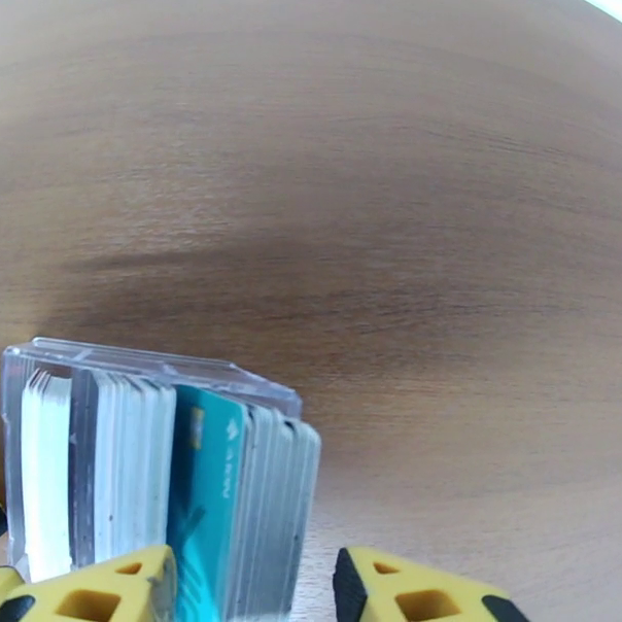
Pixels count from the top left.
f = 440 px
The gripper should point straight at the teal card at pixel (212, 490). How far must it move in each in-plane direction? Left 0.6 inches and up 0.3 inches
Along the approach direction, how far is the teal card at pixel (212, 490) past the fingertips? 0.5 inches
